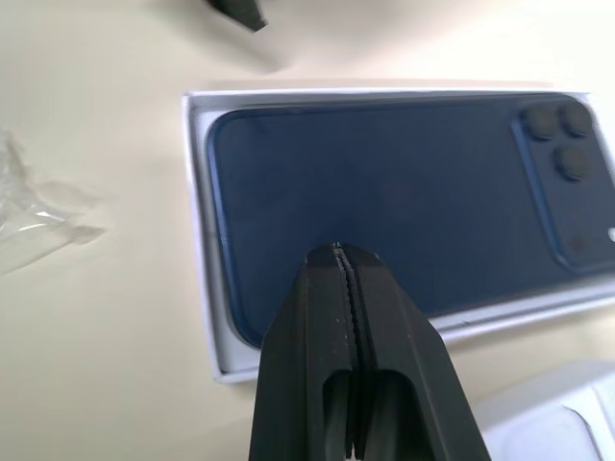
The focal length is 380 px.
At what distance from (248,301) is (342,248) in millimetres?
39

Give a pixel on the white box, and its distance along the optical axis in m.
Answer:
(197, 231), 0.121 m

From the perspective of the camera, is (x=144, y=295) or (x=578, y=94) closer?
(x=144, y=295)

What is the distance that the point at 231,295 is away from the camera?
0.371ft

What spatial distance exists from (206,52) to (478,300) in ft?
0.45

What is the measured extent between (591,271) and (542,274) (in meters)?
0.02

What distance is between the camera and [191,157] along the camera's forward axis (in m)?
0.13

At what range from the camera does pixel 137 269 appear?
0.405 feet

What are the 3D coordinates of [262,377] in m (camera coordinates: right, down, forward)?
(-0.006, 0.024, 0.061)

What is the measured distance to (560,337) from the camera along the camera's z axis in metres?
0.14

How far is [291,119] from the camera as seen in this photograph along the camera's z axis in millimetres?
125

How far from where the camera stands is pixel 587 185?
0.483ft

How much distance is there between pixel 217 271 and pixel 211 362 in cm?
2.8

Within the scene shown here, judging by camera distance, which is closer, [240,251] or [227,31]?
[240,251]

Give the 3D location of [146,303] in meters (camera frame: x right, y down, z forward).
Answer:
(-0.050, 0.023, 0.121)

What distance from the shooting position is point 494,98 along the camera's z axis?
0.15 m

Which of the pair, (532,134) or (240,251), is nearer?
(240,251)

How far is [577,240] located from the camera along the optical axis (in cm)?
14.1
